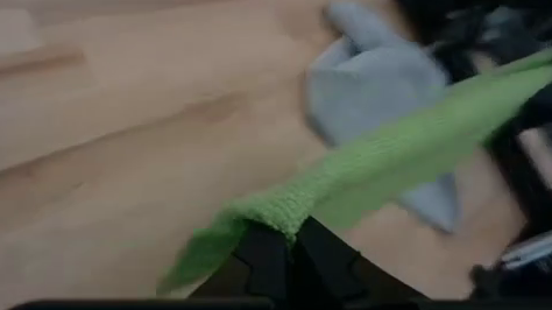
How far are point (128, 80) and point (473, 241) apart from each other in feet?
1.582

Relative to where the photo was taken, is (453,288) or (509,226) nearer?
(453,288)

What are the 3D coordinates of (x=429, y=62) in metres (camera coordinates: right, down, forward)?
(0.226, -0.137, 0.575)

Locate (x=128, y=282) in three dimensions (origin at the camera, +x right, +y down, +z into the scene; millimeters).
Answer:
(-116, 100, 287)

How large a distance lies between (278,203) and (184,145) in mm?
261

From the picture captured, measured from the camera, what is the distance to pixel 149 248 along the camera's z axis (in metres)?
0.304

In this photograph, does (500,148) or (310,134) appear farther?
(500,148)

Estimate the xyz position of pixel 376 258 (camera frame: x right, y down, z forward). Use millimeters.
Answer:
(112, 116, 428)

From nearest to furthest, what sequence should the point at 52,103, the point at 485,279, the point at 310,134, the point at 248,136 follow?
1. the point at 52,103
2. the point at 248,136
3. the point at 310,134
4. the point at 485,279

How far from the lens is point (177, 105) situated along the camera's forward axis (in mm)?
360

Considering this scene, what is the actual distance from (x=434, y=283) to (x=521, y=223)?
240mm

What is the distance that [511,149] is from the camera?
62.9 centimetres

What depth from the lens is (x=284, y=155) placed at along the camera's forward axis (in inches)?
16.02

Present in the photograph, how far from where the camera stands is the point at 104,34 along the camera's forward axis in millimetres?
345

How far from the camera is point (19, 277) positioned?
9.87 inches

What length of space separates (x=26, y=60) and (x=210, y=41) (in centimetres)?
17.8

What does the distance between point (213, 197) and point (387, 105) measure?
27.1 cm

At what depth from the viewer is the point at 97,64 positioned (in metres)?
0.331

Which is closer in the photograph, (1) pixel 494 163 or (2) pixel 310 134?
(2) pixel 310 134

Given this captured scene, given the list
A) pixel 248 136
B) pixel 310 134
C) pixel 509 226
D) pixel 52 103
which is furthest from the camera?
pixel 509 226

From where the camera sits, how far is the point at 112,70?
1.105ft

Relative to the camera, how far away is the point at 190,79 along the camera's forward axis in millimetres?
377

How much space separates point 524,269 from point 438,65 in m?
0.321
